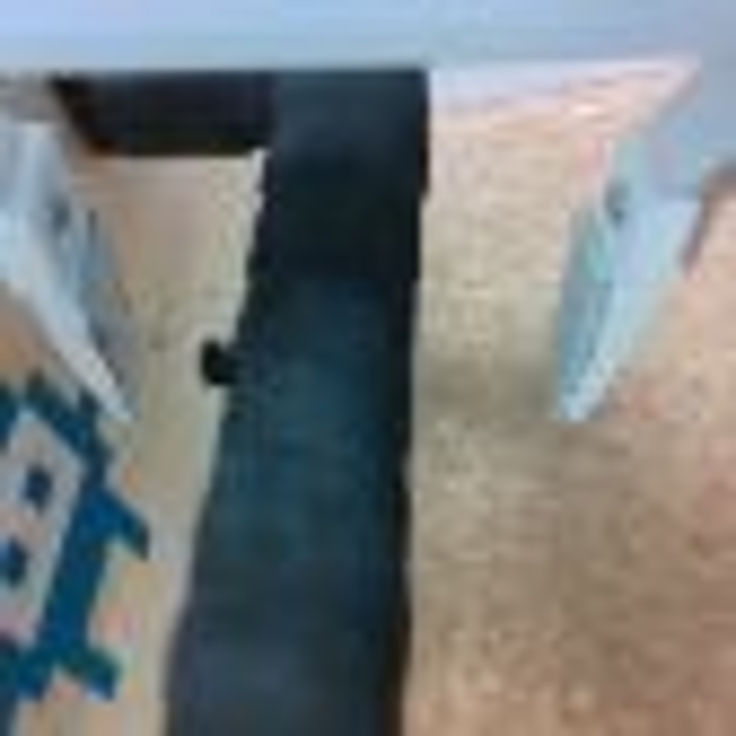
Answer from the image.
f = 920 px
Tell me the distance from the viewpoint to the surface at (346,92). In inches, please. Around 6.5 inches
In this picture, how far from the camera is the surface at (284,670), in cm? Around 10.8 centimetres
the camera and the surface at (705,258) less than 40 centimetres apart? Yes
